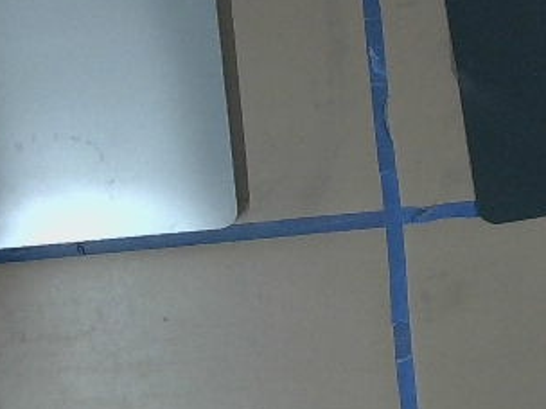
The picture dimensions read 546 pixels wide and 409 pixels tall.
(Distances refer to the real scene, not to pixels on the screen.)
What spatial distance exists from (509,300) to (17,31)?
0.32 meters

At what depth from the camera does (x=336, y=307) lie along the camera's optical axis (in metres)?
0.49

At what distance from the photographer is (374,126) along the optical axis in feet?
1.56

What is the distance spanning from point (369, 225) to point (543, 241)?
4.01 inches

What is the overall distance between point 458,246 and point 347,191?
0.238 feet

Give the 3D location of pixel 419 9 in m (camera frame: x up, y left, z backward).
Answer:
(0.110, -0.083, -0.466)

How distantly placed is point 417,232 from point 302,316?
0.08 meters

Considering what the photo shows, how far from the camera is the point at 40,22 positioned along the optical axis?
1.572 ft

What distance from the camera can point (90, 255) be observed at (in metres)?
0.50

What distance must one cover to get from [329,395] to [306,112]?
0.17 meters

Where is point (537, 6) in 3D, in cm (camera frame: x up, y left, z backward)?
(11.2, -14.9, -45.8)

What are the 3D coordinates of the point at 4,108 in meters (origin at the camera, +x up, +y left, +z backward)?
(0.054, 0.150, -0.486)

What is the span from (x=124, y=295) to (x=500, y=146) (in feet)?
0.77

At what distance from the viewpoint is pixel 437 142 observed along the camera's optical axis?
47.3cm

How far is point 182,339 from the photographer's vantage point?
0.50 meters

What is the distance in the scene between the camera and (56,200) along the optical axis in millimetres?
490

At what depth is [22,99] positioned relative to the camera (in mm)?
484

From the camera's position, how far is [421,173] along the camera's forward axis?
18.75 inches
